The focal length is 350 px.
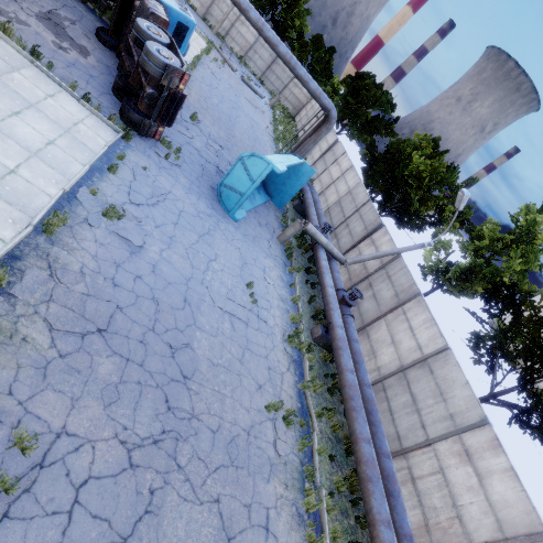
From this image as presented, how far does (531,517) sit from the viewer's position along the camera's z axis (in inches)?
347

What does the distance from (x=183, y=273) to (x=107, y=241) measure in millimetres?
2341

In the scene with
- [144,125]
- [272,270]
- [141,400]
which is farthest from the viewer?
[272,270]

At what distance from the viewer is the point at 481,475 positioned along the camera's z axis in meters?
10.0

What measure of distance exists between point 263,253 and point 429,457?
31.0 feet

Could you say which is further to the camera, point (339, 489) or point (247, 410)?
point (339, 489)

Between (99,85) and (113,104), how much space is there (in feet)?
2.99

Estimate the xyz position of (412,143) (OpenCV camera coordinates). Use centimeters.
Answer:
(891, -807, 2375)

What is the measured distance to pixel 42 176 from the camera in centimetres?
836

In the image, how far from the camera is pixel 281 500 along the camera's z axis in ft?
25.9

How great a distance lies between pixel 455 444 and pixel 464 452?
0.32 m

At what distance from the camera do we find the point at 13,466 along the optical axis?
4.60 meters

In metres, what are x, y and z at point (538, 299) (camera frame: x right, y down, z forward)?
(59.07, 6.44, 82.83)

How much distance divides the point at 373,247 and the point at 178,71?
12.6m

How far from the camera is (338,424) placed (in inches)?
437

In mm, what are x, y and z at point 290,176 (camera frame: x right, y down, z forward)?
(948, -5050, 19458)

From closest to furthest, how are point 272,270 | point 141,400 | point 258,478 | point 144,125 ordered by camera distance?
point 141,400 < point 258,478 < point 144,125 < point 272,270

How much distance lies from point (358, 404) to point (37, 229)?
9.77m

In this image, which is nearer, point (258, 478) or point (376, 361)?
point (258, 478)

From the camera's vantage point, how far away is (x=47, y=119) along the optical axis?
9.82 metres

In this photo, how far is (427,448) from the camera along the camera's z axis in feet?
37.5

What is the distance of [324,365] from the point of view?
43.9ft

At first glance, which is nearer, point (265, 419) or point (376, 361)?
point (265, 419)
